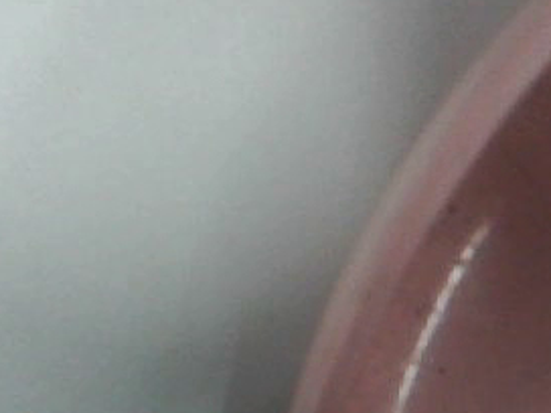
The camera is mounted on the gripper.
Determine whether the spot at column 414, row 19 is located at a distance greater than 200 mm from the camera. Nope.
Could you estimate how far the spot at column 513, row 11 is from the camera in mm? Looks like 113 mm.
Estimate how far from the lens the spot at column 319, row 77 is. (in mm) It's about 112 mm away.
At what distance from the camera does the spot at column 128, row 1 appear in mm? It's 108 mm away.
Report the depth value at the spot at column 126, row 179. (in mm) Maybe 113 mm.
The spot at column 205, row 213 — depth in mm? Around 115 mm.
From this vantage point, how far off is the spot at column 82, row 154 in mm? I'd estimate 112 mm.
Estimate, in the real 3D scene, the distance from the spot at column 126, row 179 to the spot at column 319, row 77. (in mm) 24 mm or so.
